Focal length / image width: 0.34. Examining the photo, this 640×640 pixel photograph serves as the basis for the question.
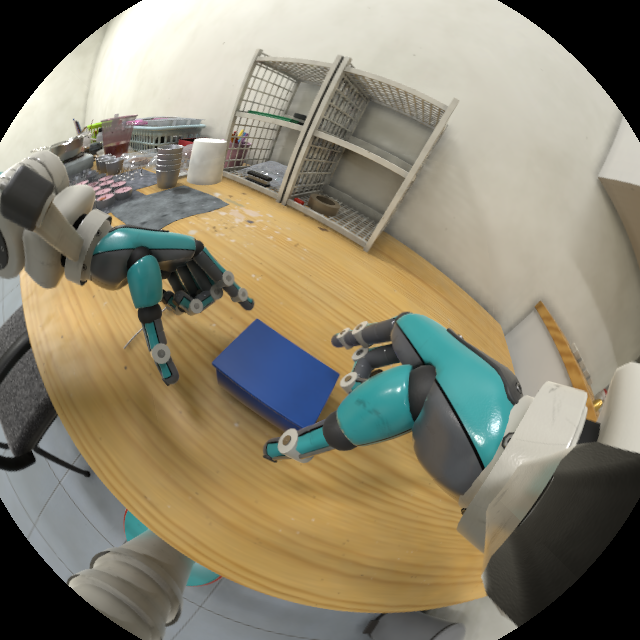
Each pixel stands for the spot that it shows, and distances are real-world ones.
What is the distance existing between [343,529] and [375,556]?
43 mm

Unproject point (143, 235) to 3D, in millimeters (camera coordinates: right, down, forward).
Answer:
(-95, -45, 86)

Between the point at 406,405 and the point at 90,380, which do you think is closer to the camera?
the point at 406,405

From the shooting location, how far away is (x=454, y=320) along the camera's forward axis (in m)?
0.374

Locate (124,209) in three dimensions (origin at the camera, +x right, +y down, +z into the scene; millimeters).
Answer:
(-321, -182, 228)

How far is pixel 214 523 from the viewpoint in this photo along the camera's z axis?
3.43 inches

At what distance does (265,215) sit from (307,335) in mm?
253

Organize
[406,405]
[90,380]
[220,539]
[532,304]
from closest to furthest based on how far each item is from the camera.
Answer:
[406,405]
[220,539]
[90,380]
[532,304]

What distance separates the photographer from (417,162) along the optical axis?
261 millimetres

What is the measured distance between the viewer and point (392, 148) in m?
0.407

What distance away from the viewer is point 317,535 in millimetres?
103

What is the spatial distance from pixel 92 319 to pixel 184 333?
0.341 ft

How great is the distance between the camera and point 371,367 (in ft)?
0.355

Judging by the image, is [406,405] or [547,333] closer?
[406,405]

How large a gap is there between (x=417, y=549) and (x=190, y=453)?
0.683 ft

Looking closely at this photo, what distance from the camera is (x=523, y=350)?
1.397 feet

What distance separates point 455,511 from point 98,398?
0.342 meters

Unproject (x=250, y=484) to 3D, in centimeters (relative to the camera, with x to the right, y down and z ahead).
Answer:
(-4.7, 11.2, 11.6)

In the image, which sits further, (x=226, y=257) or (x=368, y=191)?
(x=368, y=191)

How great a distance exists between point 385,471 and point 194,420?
159 mm

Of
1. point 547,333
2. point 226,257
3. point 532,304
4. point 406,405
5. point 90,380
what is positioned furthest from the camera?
point 532,304

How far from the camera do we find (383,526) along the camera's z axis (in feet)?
0.387

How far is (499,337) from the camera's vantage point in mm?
445
